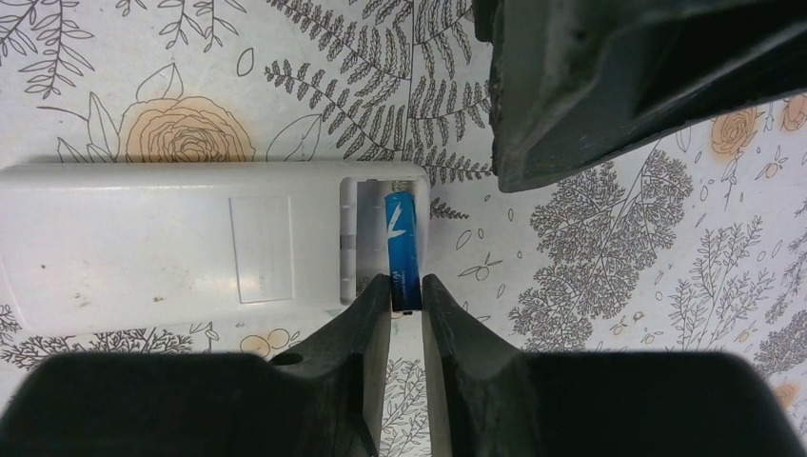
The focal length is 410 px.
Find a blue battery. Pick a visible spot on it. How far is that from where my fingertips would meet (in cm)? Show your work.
Where the fingertips would meet: pixel (405, 283), depth ~ 14.9 cm
Blue battery: pixel (399, 202), depth ~ 14.1 cm
Forward = object depth - fingertip depth = 14.1 - 14.9 = -0.8 cm
Right of the fingertips ~ -0.2 cm
Down from the fingertips ~ -2.9 cm
Total distance = sqrt(forward**2 + right**2 + down**2) = sqrt((-0.8)**2 + (-0.2)**2 + (-2.9)**2) = 3.0 cm
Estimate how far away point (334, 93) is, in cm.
14.0
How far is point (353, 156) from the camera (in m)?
0.150
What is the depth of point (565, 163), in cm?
8.6
